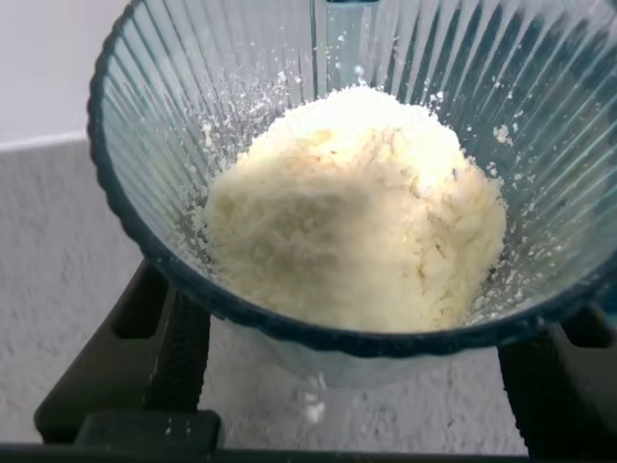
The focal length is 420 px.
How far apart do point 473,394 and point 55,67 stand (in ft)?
1.35

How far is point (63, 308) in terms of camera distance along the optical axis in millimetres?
331

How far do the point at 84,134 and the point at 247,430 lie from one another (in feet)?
1.06

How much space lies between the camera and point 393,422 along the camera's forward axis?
0.899ft

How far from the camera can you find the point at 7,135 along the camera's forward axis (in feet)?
1.32

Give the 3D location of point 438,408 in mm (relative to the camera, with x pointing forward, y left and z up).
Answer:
(276, -87, -118)

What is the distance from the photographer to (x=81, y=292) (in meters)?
0.34

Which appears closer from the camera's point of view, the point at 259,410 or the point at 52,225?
the point at 259,410

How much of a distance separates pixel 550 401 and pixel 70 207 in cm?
40.1

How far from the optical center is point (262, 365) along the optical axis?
297 millimetres

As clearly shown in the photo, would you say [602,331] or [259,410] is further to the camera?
[259,410]

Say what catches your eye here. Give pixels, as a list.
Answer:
- cup (575, 153)

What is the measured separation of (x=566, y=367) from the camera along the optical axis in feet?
0.24

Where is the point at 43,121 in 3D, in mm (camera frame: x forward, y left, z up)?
(392, 253, 105)

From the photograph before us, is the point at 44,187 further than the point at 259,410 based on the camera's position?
Yes

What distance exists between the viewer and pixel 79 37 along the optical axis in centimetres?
32.5

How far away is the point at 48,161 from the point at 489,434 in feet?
1.45

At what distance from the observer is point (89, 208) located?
37.4cm
